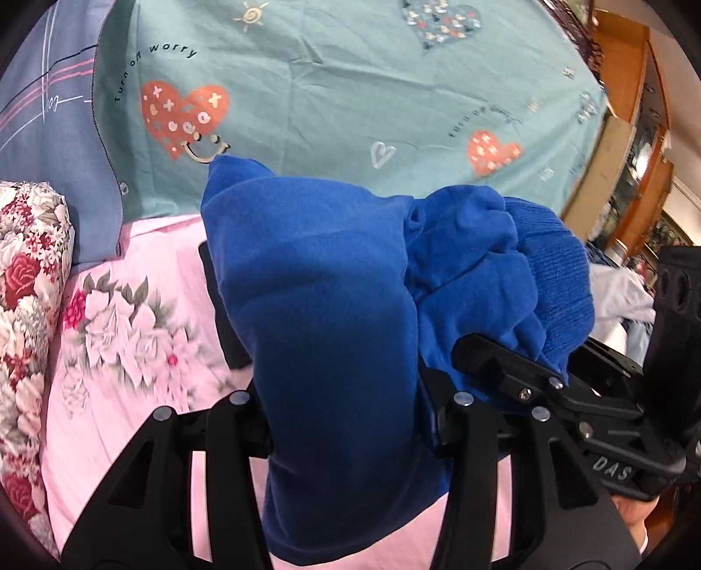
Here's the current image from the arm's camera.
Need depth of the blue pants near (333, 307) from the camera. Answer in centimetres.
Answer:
From the viewpoint of this photo, the blue pants near (333, 307) is 7.9 centimeters away.
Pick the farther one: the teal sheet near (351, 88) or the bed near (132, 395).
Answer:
As for the teal sheet near (351, 88) and the bed near (132, 395), the farther away is the teal sheet.
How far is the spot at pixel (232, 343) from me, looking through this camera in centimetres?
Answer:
The distance from the camera to the spot at pixel (232, 343) is 27.5 centimeters.
